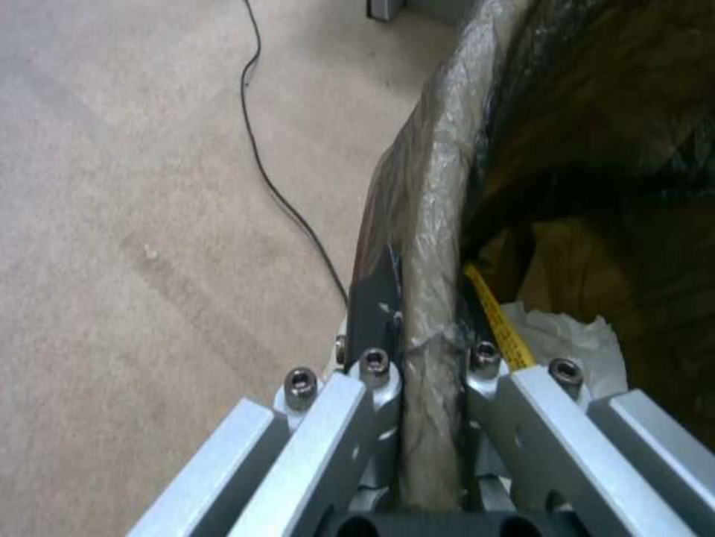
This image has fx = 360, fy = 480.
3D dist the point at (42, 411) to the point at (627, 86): 65.2 centimetres
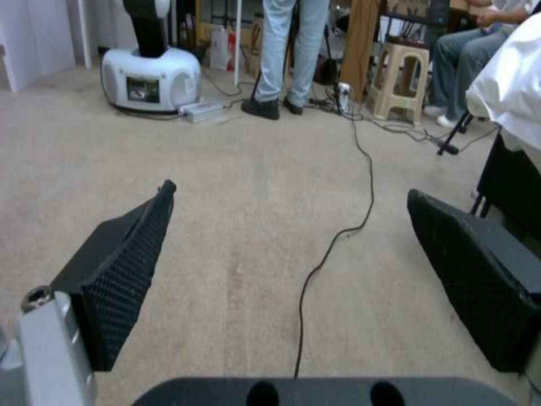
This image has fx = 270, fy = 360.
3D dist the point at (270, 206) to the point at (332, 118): 118.5 centimetres
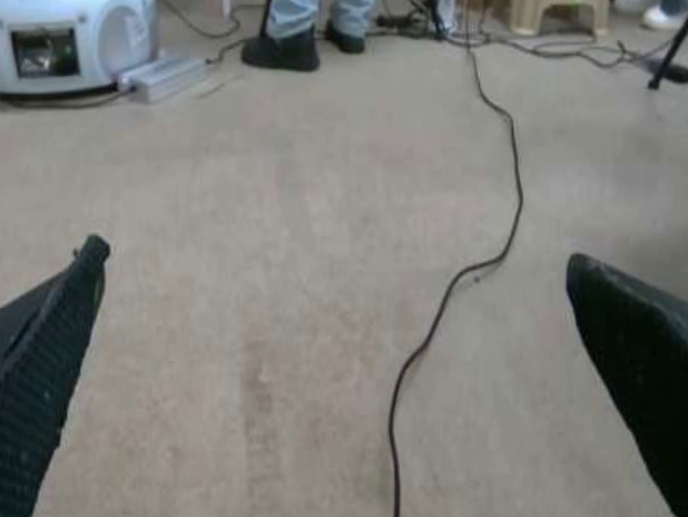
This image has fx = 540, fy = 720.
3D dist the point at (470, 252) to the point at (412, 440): 38.6 centimetres
